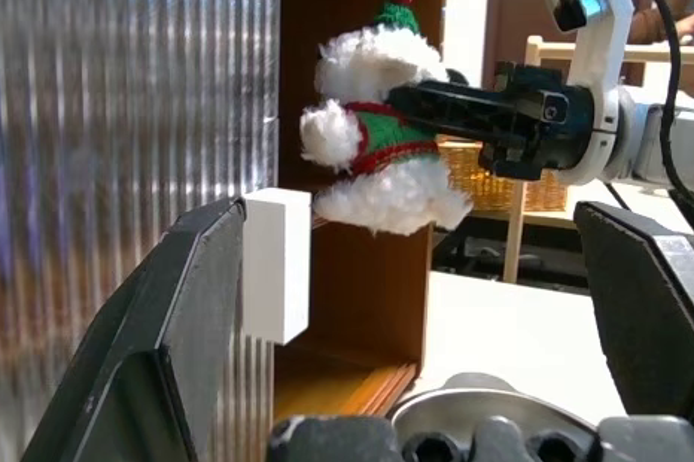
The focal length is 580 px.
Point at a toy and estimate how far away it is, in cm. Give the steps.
Pixel: (395, 191)
Edges: (359, 30), (396, 233)
Span in the image = sqrt((396 - 359)^2 + (233 - 30)^2) = 206 px
True span ≈ 12.2 cm
Distance = focal length * true span / span in the image = 580 * 12.2 / 206 = 34.3 cm
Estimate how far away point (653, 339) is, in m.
0.080
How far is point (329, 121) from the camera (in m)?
0.322
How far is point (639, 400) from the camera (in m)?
0.083
